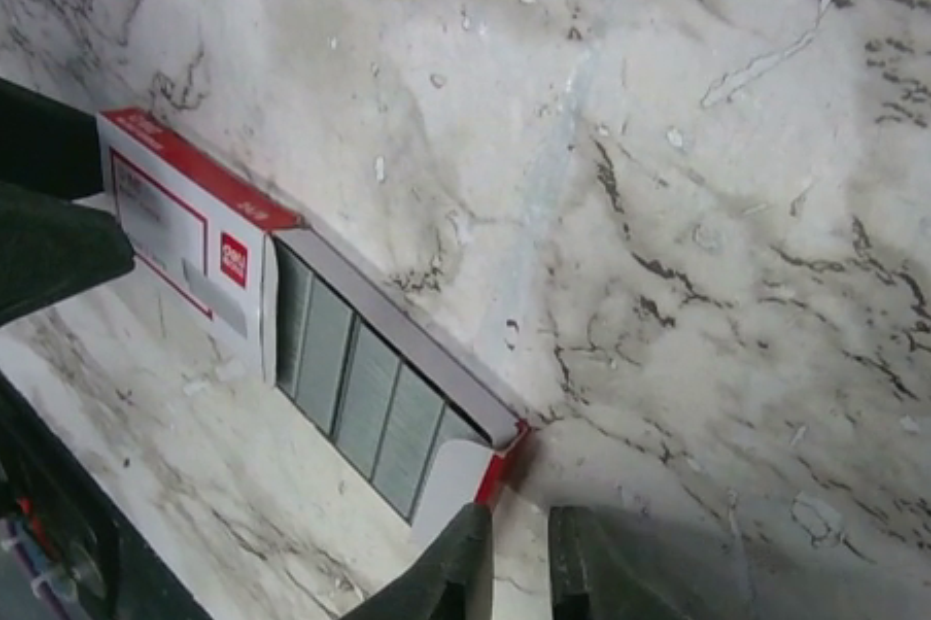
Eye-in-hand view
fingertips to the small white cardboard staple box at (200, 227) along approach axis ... 7 cm.
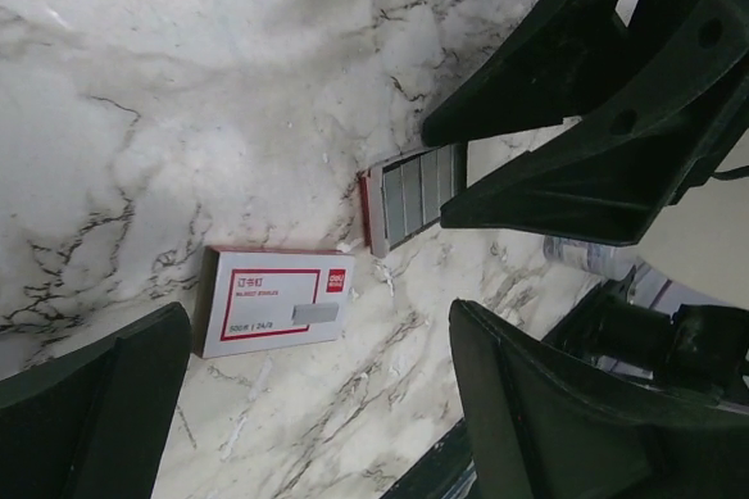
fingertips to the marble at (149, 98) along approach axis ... 5 cm.
